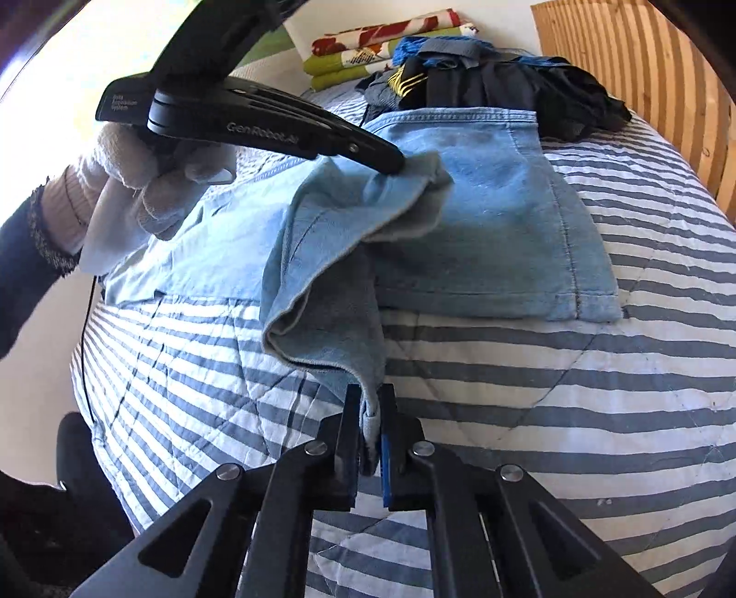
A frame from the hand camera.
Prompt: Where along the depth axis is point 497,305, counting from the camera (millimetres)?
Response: Roughly 153 mm.

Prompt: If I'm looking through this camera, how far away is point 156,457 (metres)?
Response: Approximately 0.196 m.

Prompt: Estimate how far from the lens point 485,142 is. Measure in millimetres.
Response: That's 207 mm.

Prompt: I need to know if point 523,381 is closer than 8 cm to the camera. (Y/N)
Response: N

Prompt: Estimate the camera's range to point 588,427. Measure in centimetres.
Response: Maybe 10.2 cm.

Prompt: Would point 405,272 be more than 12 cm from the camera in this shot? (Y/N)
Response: Y

